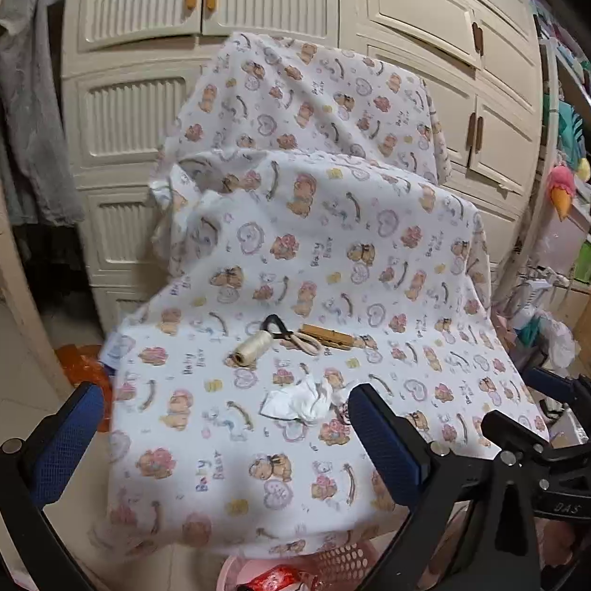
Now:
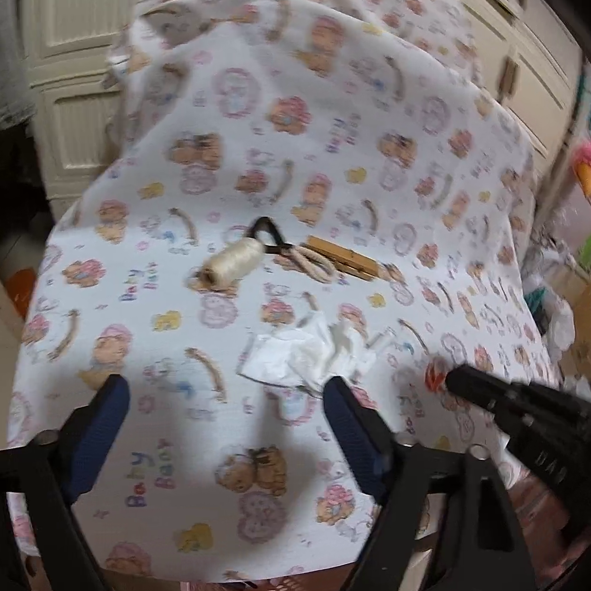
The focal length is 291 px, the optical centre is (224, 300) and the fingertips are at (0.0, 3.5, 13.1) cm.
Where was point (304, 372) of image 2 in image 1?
[300, 410]
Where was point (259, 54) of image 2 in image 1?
[262, 209]
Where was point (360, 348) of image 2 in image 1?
[334, 394]
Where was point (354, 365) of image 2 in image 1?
[328, 405]
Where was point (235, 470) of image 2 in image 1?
[260, 468]
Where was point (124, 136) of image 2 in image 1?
[171, 256]
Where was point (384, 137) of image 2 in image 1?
[351, 248]
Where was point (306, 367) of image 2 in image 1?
[300, 408]
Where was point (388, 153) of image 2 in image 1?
[355, 258]
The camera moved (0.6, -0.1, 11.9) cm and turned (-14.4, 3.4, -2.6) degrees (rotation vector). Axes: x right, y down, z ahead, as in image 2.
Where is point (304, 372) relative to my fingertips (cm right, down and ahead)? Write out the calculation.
Match in image 1: (300, 410)
Lens distortion: too large to triangulate
Depth ≈ 15.5 cm
Right of the camera ≈ 4.5 cm
Down from the camera ≈ 4.0 cm
From the fingertips = (right, down, depth) - fingertips = (4.5, 4.0, 15.5) - (0.0, 3.5, 13.1) = (4.5, 0.5, 2.4) cm
Between the fingers? no
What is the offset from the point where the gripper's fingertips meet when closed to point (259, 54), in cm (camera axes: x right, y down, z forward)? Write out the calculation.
Match in image 1: (262, 209)
Lens distortion: too large to triangulate
Depth ≈ 13.5 cm
Right of the camera ≈ 2.2 cm
Down from the camera ≈ -15.7 cm
From the fingertips = (right, down, depth) - fingertips = (2.2, -15.7, 13.5) - (0.0, 3.5, 13.1) = (2.2, -19.2, 0.4) cm
Between the fingers? no
